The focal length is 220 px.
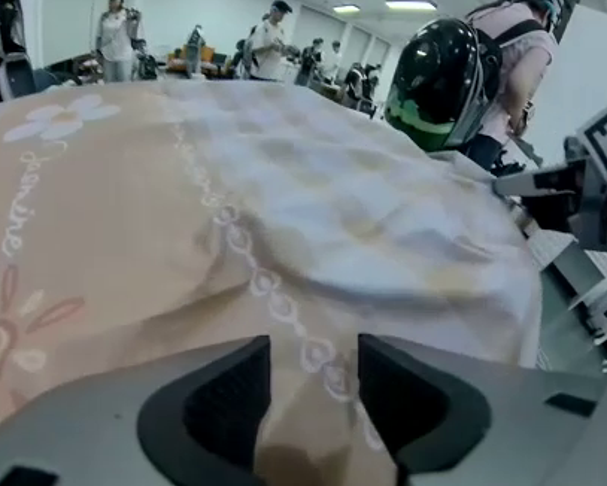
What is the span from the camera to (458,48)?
40.5 cm

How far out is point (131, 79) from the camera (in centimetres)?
271.5

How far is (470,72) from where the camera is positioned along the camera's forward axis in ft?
1.386

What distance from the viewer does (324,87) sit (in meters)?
3.577

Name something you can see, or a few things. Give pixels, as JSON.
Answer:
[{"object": "cloth", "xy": [139, 221]}]
